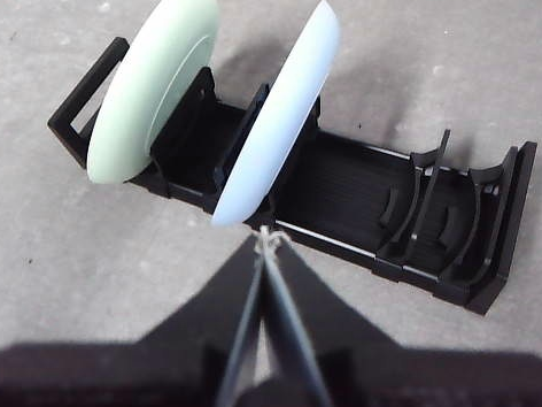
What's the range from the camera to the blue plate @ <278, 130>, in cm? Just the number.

31.5

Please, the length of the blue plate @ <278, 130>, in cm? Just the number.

15.8

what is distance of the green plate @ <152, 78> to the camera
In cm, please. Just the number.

37.3

